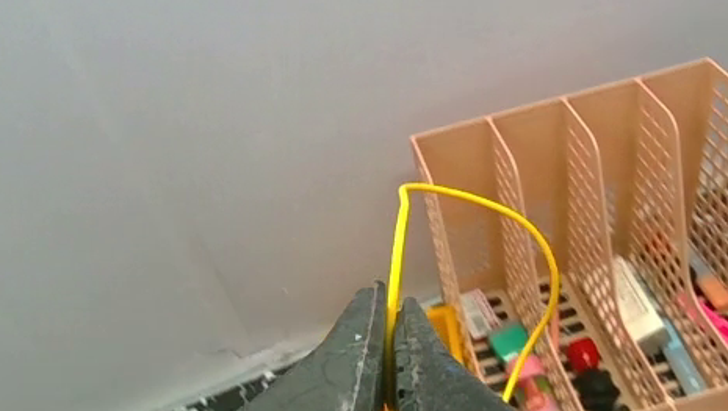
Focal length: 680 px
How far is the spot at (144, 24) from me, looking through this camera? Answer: 59.1 centimeters
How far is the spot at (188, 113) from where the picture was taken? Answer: 65.2 centimeters
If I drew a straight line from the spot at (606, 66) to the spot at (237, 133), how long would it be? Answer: 42.6 centimeters
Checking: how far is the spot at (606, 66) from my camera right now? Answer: 77.1 centimeters
